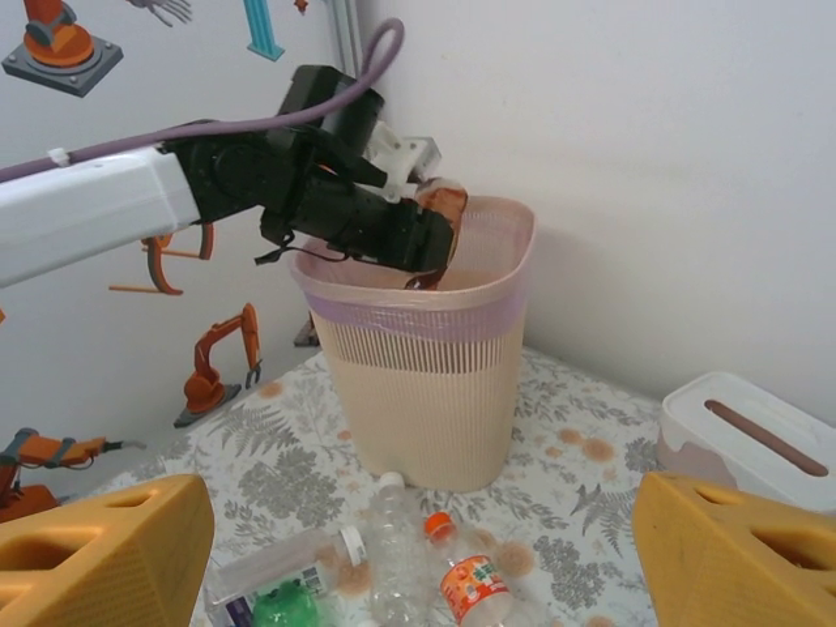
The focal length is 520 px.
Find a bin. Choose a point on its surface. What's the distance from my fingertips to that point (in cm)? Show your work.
Where the fingertips would meet: at (422, 500), depth ≈ 9.4 cm
Bin: at (422, 362), depth ≈ 51.5 cm
Forward = object depth - fingertip depth = 51.5 - 9.4 = 42.1 cm
Right of the fingertips ≈ 0.3 cm
Down from the fingertips ≈ 1.6 cm
Total distance = √(forward² + right² + down²) = √(42.1² + 0.3² + 1.6²) = 42.1 cm
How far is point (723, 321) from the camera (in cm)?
66.8
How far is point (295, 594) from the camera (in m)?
0.501
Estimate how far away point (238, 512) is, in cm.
63.9
